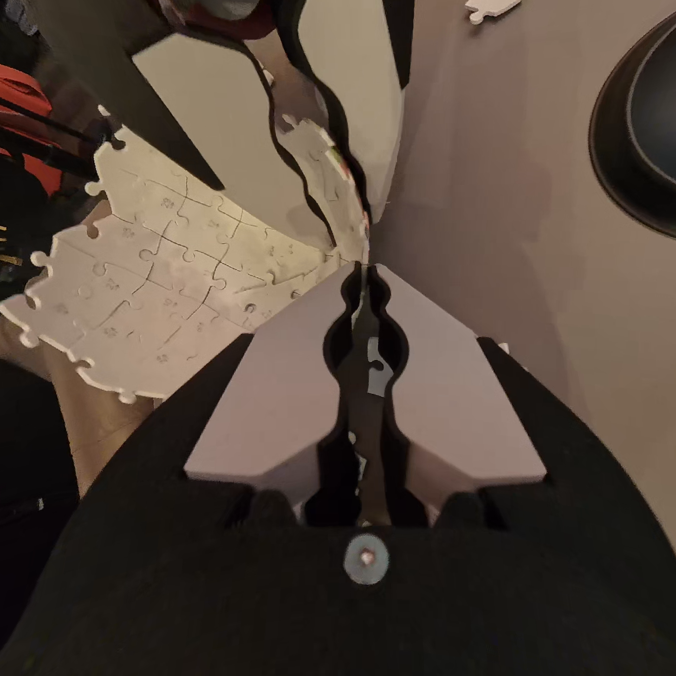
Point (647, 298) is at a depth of 12 cm.
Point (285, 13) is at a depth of 10 cm.
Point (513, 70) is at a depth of 14 cm.
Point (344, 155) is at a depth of 13 cm.
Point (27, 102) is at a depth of 204 cm.
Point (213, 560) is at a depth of 5 cm.
